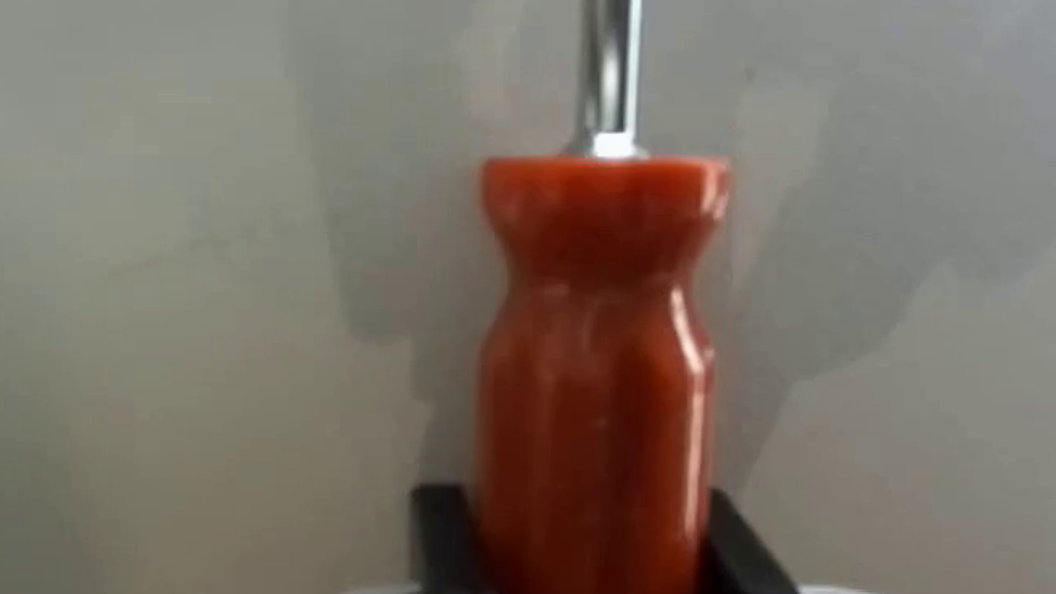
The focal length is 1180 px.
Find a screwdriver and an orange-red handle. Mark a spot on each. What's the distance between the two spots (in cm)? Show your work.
Screwdriver: pixel (606, 305), depth ≈ 13.9 cm
Orange-red handle: pixel (594, 441), depth ≈ 14.0 cm
Difference in the image plane ≈ 1.6 cm
Depth difference = 14.0 - 13.9 = 0.1 cm
Straight-line distance = √(difference in the image plane² + depth difference²) = √(1.6² + 0.1²) = 1.6 cm
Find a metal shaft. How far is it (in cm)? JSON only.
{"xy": [612, 0], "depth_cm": 14.7}
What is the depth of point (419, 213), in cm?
16.0
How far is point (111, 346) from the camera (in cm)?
16.0
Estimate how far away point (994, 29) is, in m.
0.16
